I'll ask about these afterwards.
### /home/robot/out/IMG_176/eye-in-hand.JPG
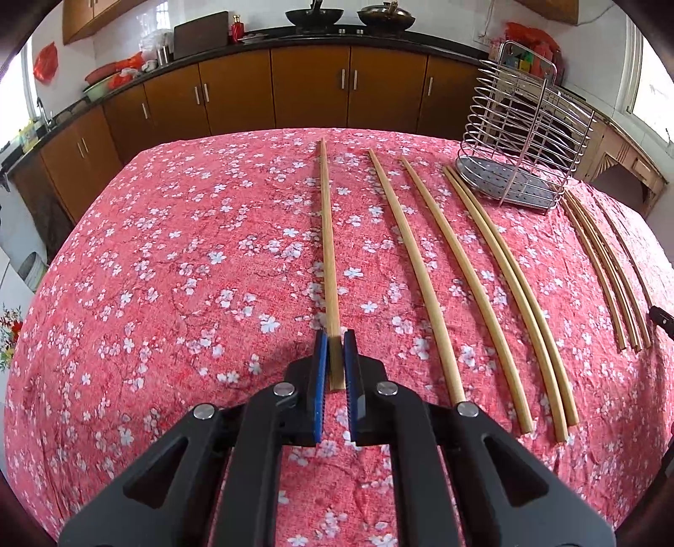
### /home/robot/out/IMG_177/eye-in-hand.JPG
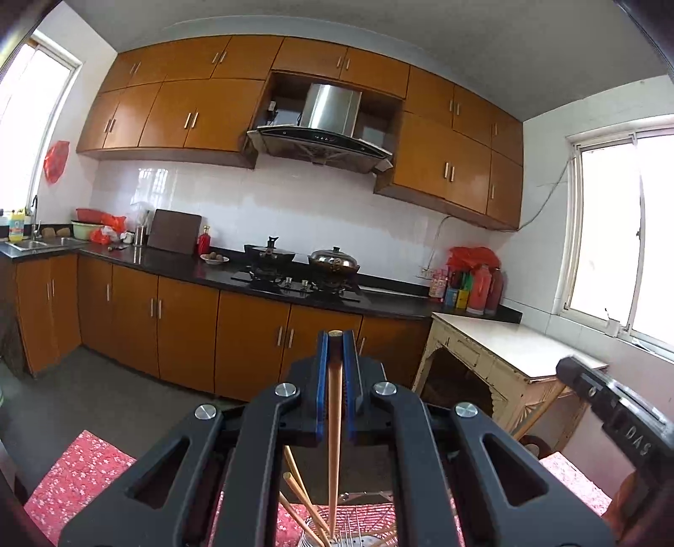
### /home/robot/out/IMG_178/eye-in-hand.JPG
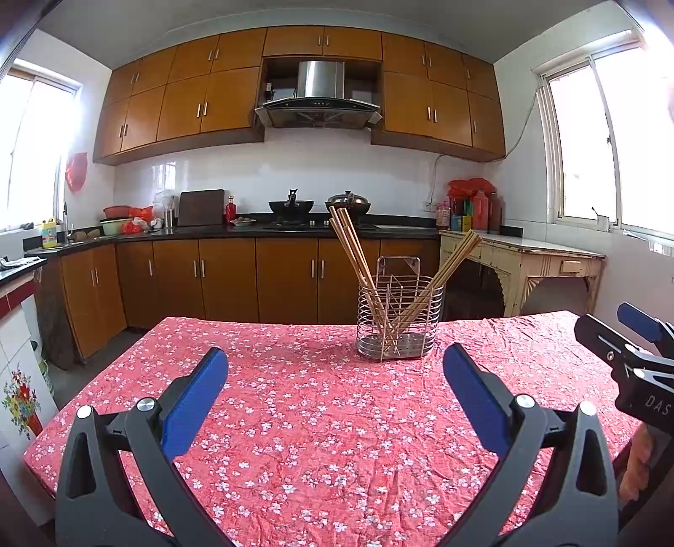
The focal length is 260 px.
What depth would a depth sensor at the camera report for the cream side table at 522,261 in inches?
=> 31.7 inches
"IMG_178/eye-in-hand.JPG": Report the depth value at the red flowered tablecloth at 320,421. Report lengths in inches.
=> 11.0 inches
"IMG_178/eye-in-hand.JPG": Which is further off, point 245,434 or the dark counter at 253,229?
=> the dark counter at 253,229
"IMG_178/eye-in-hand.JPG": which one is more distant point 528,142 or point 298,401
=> point 528,142
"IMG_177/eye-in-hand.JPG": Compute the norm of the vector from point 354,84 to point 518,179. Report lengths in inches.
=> 55.5 inches
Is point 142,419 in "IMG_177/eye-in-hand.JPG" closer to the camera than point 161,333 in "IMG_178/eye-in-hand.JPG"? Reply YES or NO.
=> NO
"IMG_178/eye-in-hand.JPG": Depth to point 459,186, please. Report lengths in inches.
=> 77.7 inches
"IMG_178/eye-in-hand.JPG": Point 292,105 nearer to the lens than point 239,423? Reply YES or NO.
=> NO
